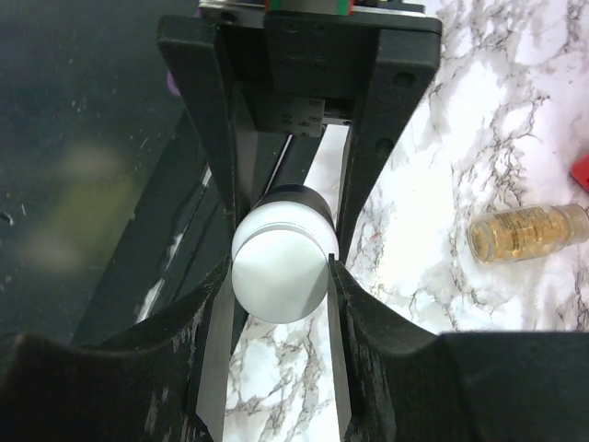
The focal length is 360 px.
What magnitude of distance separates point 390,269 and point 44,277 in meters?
0.364

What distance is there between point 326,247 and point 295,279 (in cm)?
2.5

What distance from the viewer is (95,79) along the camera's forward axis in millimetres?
430

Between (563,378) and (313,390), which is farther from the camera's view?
(313,390)

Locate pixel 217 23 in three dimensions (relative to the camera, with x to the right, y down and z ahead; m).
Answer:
(-0.029, -0.073, 0.131)

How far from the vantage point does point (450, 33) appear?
1.395 ft

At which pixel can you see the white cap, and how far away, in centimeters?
(282,272), 14.1 centimeters

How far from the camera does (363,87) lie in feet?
0.468

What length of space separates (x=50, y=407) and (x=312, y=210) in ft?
0.439

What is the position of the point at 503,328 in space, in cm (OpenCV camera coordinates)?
(20.3, 10.3, 35.1)

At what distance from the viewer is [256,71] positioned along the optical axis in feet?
0.522

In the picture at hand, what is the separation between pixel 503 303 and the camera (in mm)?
356

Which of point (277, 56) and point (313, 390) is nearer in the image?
point (277, 56)

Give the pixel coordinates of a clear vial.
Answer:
[525, 235]

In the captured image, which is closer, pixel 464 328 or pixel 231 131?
pixel 231 131

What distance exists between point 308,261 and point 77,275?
337 mm

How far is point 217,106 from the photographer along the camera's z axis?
14.4 centimetres

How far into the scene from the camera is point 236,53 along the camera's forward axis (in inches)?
5.88

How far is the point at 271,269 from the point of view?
0.463 feet
